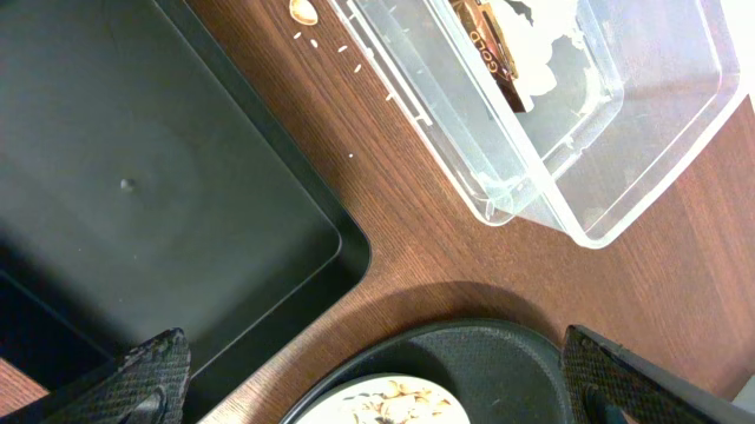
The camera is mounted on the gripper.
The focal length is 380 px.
Taken left-right from the claw, the black rectangular tray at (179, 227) is located 12.9 centimeters to the left.
Looking down the gripper's axis, the fingertips are behind the black rectangular tray by 14.7 centimeters.
